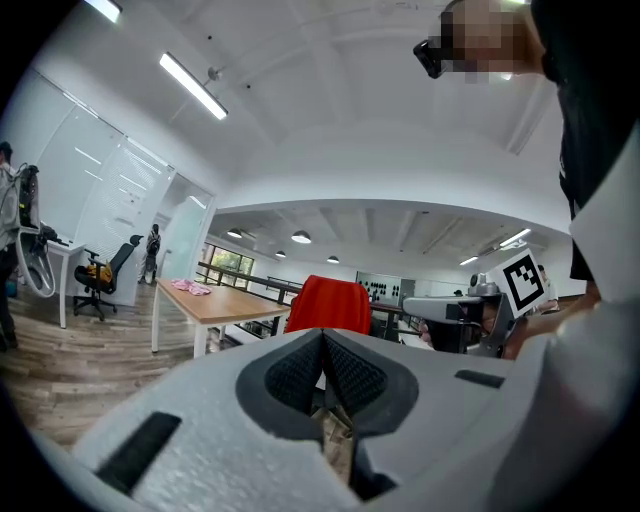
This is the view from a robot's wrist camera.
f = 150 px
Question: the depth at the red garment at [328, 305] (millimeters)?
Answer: Depth: 683 mm.

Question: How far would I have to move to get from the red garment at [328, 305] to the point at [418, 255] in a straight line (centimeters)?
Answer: Estimated: 790.3 cm.

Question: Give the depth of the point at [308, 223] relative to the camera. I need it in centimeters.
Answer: Roughly 666.2 cm.

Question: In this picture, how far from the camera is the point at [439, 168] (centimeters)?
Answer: I'd estimate 157.0 cm.

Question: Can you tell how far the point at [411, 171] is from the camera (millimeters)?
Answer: That's 1693 mm.

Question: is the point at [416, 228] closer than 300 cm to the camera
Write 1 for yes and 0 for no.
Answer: 0

